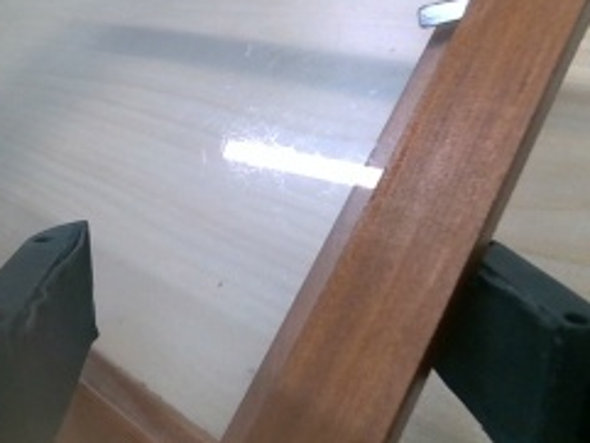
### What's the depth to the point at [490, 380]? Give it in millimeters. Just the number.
81

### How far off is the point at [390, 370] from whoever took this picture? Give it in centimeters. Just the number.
6.9

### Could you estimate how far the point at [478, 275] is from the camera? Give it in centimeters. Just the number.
7.8

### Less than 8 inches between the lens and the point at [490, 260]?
yes

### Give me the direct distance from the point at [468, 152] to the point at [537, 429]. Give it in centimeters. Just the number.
3.7

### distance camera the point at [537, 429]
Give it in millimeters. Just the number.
73

